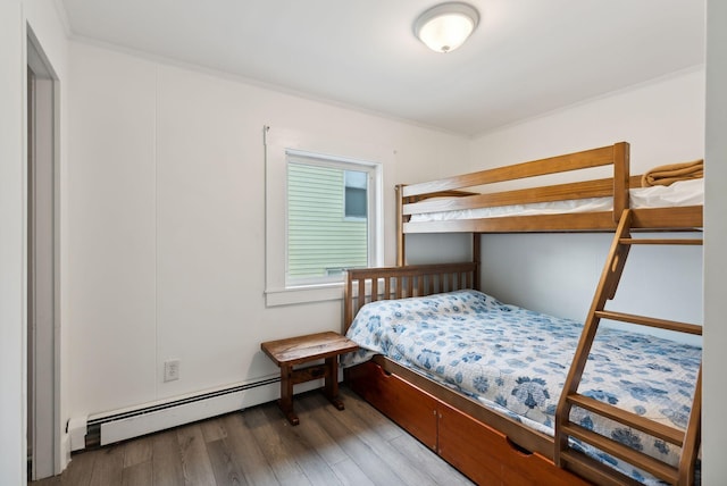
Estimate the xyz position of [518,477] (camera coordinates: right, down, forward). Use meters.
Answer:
(0.65, 0.99, 1.41)

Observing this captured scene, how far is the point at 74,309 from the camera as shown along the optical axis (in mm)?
1844

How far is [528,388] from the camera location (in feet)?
4.81

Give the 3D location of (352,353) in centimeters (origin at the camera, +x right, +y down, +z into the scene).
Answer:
(-8, 82, 249)

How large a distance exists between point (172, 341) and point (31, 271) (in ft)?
2.58

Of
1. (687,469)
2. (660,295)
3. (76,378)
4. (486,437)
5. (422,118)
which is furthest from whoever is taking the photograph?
(422,118)

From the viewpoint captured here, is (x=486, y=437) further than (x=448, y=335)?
No

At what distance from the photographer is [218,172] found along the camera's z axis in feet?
7.30

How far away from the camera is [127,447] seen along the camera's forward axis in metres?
1.88

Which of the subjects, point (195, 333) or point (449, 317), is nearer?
point (195, 333)

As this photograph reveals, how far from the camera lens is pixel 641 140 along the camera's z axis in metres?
2.37

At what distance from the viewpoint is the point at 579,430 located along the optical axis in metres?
1.20

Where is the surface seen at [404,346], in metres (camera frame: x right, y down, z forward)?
(0.26, 0.66, 2.12)

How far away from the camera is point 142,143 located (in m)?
2.00

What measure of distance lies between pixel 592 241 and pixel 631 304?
0.52 meters

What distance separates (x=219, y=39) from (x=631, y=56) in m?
2.40

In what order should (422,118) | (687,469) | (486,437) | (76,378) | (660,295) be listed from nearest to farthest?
(687,469) → (486,437) → (76,378) → (660,295) → (422,118)

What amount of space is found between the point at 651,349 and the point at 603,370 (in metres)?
0.64

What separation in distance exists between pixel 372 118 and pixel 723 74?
2.48 metres

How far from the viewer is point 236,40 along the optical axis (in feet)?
6.18

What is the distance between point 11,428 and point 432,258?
2838 millimetres

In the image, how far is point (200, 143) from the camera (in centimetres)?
217

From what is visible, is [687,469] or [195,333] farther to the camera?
[195,333]
